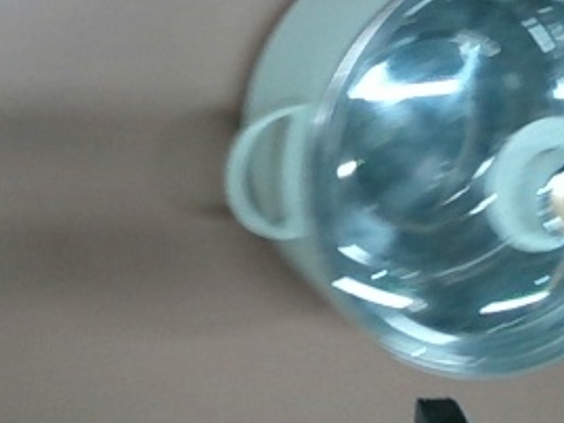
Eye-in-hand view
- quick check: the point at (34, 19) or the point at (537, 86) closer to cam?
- That's the point at (34, 19).
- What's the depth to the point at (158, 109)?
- The point at (158, 109) sits about 51.1 cm away.
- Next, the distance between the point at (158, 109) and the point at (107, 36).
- Just about 5.7 cm.
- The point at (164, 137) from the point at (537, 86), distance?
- Around 24.9 cm, point to point.
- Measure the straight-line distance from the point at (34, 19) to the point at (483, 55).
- Just about 29.0 cm.
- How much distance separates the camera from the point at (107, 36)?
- Depth: 48.8 cm.
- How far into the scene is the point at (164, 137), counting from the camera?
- Depth: 51.8 cm.
